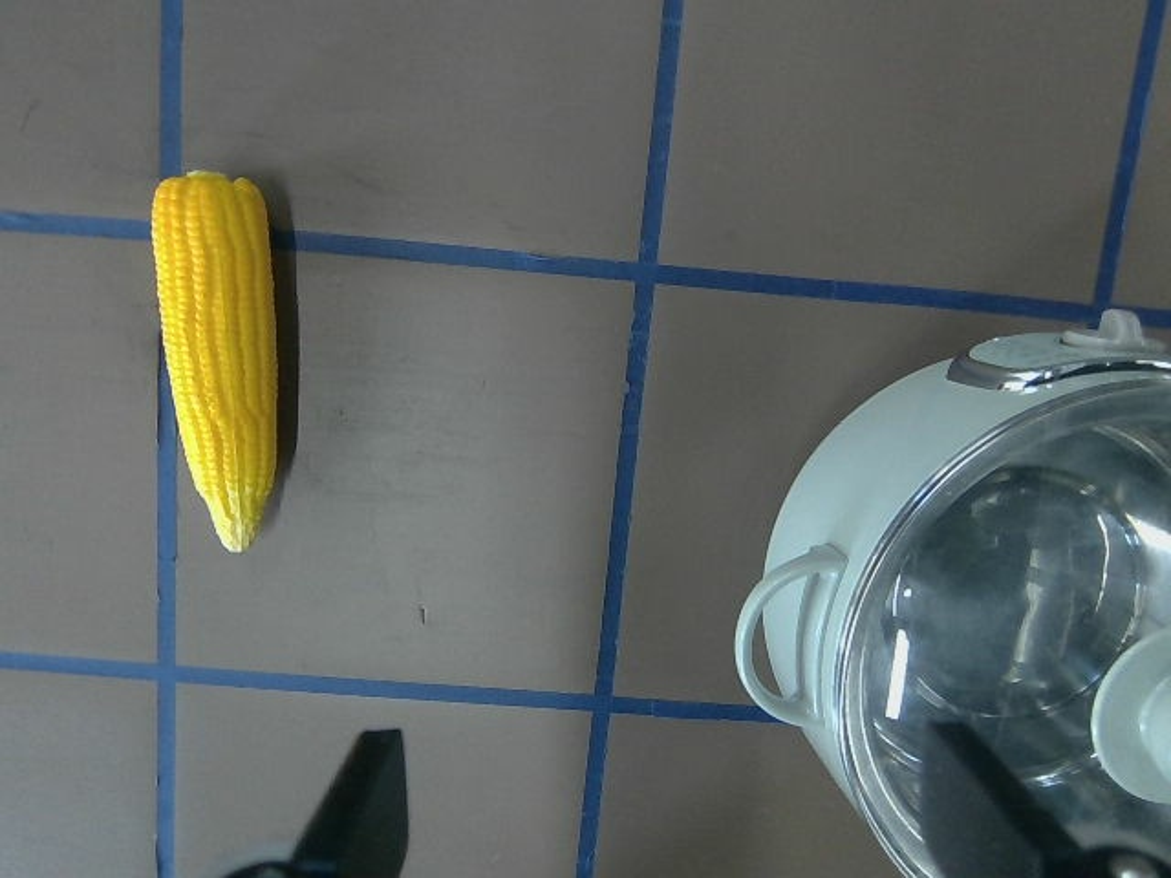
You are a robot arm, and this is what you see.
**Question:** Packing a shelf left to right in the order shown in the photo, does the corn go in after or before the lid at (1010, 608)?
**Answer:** before

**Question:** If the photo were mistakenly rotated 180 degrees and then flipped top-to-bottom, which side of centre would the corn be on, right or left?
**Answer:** right

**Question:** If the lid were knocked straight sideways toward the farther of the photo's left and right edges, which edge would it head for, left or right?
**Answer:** left

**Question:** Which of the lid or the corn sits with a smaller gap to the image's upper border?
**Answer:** the corn

